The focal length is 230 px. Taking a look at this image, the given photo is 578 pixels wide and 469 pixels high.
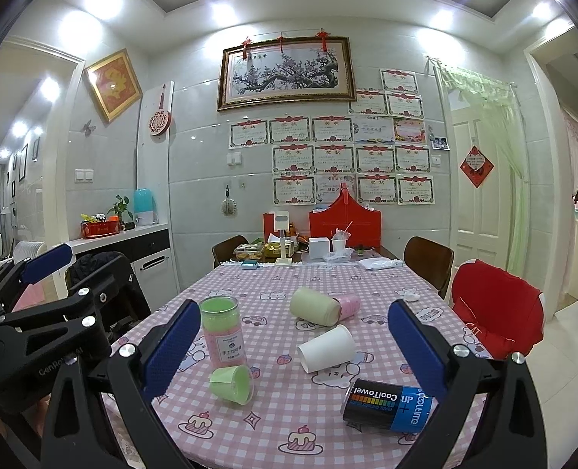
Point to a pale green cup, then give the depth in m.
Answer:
[314, 306], 0.511 m

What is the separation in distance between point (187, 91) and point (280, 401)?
6.544 feet

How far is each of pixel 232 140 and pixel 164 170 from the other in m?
0.591

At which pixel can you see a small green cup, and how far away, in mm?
(231, 383), 272 mm

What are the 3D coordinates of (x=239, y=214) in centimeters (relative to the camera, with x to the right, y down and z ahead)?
(-33.4, -13.8, 157.6)

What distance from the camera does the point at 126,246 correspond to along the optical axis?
46.97 inches

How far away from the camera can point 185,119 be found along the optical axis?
1.524 metres

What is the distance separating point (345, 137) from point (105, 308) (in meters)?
1.711

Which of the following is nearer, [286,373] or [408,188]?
[286,373]

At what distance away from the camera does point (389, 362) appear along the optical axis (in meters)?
0.359

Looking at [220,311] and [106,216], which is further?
[106,216]

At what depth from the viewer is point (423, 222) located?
1.418 m

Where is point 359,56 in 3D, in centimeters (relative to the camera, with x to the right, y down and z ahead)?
(50.0, -128.4, 128.1)

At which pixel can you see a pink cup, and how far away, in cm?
(349,305), 52.8 cm

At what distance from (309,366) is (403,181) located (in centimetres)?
140.0

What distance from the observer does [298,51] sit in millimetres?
1324

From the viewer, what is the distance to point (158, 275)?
149.0 centimetres

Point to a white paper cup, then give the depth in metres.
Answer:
(326, 348), 0.355 metres

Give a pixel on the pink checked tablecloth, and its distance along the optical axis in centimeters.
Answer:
[295,417], 26.0 centimeters

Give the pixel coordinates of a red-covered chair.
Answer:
(495, 314)

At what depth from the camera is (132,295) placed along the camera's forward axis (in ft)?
3.378

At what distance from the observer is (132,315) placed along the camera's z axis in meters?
1.041

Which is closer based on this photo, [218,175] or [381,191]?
[381,191]
